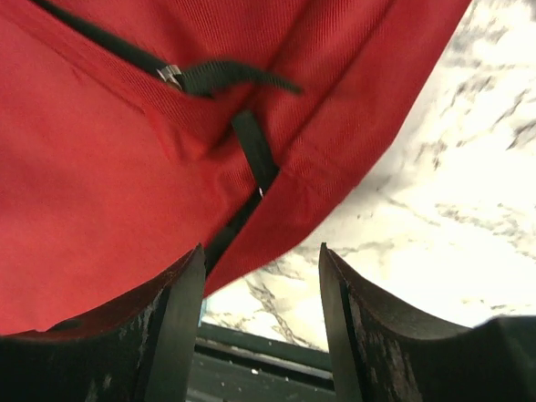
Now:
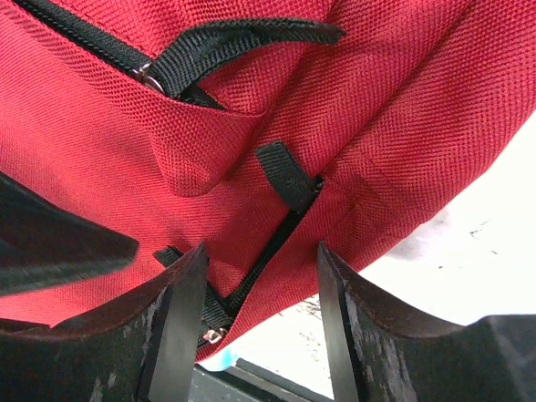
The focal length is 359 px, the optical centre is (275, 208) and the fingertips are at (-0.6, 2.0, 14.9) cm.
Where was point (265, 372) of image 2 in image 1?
[224, 333]
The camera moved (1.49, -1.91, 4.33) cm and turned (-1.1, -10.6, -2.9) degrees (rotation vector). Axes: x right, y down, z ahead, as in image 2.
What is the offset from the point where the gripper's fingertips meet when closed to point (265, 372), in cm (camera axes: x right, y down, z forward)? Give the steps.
Match in image 1: (224, 333)
Lens distortion: small
Corrected for the turn = (224, 333) rotated by (1.1, 10.6, 2.9) degrees = (285, 323)
Shift in y = 323 - 372 = -49 px
Pixels from centre = 323 - 208 = 115 px
Depth = (focal length · move down - pixels from centre · move ahead) / shift = (359 · (-1.91) - 115 · 4.33) / (-49) = (-685.69 - 497.95) / (-49) = -1183.64 / (-49) = 24.2 cm
Right of the camera = (x - centre x) · depth / focal length = (265 - 275) · 24.2 / 359 = -0.7 cm
Down from the camera = (y - centre y) · depth / focal length = (372 - 208) · 24.2 / 359 = 11.1 cm
From the fingertips = (right, down, depth) - fingertips = (-0.7, 11.1, 24.2) - (-0.6, 2.0, 14.9) = (-0.1, 9.1, 9.3) cm
Would closing now pinch that exact spot? no
